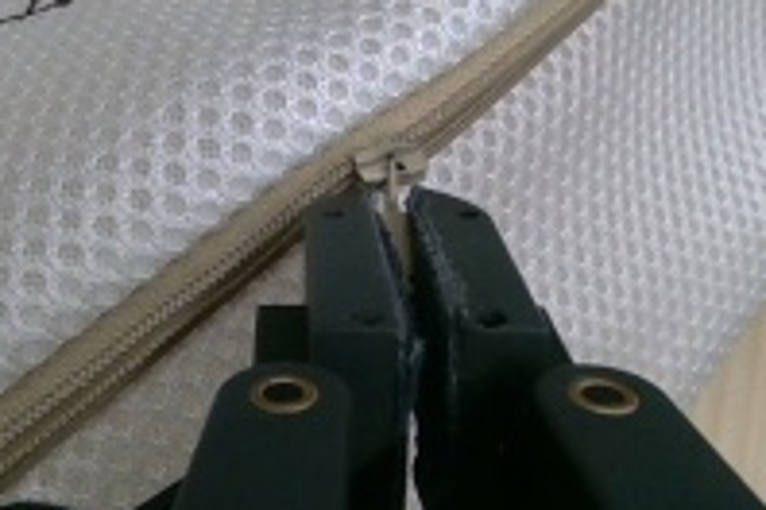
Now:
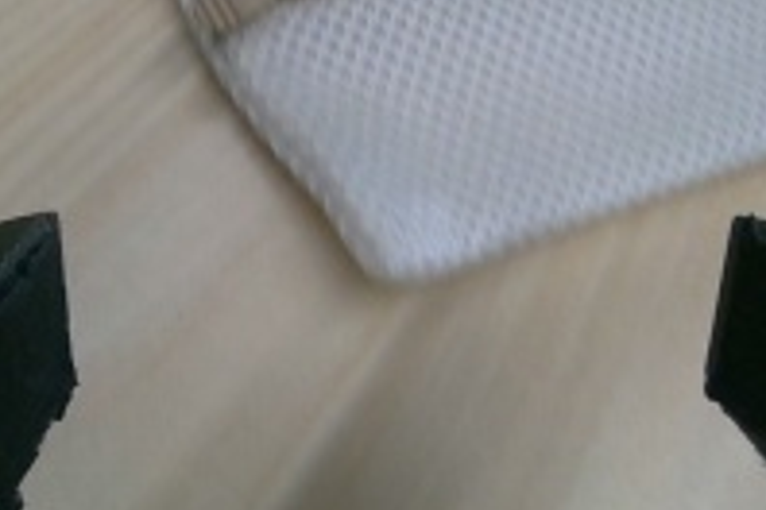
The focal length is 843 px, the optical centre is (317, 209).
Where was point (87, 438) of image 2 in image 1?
out of view
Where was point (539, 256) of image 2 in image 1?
out of view
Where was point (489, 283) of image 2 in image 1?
out of view
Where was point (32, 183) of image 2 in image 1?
out of view
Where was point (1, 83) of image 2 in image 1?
out of view
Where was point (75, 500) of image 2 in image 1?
out of view
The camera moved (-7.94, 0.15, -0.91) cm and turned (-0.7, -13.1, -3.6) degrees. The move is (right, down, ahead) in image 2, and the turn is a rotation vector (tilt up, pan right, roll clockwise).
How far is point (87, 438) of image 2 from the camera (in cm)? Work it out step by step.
Match in image 1: out of view, so can't triangulate
Depth ≈ 13.7 cm
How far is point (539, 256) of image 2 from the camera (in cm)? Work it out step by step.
Match in image 1: out of view, so can't triangulate
Depth ≈ 16.6 cm
